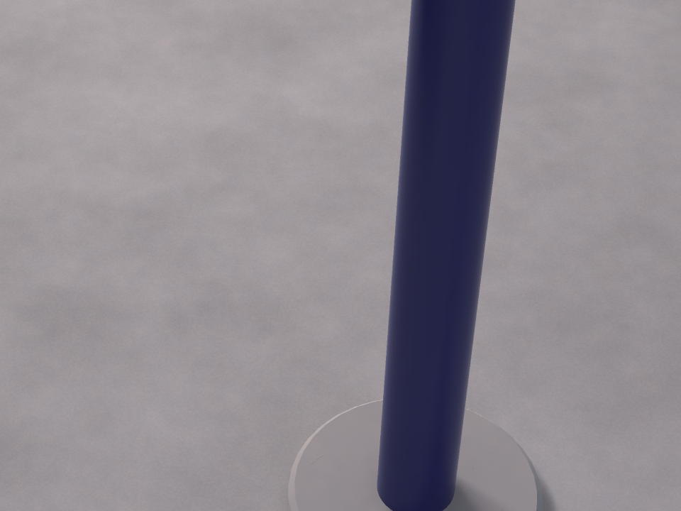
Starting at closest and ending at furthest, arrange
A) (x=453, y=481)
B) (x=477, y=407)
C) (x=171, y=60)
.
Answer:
(x=453, y=481) < (x=477, y=407) < (x=171, y=60)

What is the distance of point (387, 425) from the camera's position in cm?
46.9

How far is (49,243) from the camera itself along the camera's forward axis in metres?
0.594

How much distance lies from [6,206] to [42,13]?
142 mm

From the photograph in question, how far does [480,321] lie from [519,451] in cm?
7.1

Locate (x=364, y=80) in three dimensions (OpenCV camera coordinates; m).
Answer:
(0.011, -0.078, 0.682)

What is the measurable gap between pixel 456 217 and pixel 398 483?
112 mm

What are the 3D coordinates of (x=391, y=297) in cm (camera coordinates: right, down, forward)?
(1.5, 1.2, 43.8)

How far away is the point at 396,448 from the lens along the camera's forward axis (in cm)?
47.1

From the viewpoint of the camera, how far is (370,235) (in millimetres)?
603

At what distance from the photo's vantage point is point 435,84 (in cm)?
37.8

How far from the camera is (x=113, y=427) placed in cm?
52.4

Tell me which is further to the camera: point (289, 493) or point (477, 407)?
point (477, 407)

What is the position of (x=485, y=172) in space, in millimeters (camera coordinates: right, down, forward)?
(38, -22, 400)

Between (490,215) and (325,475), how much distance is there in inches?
6.25

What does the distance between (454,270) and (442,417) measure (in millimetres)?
60

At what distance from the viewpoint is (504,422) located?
53.1cm

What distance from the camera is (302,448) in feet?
1.673

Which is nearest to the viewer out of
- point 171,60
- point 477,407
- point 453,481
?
point 453,481

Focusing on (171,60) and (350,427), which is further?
(171,60)

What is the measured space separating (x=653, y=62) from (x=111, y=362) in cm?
30.1

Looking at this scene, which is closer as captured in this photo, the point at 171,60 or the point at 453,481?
the point at 453,481

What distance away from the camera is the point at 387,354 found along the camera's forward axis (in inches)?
17.85
